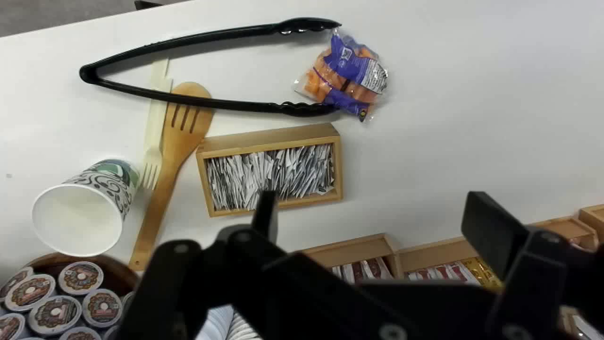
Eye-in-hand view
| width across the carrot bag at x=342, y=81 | 93 mm |
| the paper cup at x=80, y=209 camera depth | 406 mm |
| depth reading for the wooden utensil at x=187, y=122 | 456 mm |
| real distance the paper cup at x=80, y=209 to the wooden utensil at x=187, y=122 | 162 mm |
